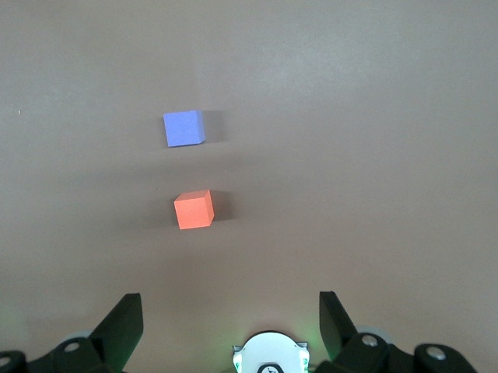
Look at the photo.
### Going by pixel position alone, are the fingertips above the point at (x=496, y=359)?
yes

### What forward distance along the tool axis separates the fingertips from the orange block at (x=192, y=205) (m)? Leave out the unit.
0.430

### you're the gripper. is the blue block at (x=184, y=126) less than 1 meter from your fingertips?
yes

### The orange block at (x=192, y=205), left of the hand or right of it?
left

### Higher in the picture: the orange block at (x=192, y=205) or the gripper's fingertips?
the orange block at (x=192, y=205)

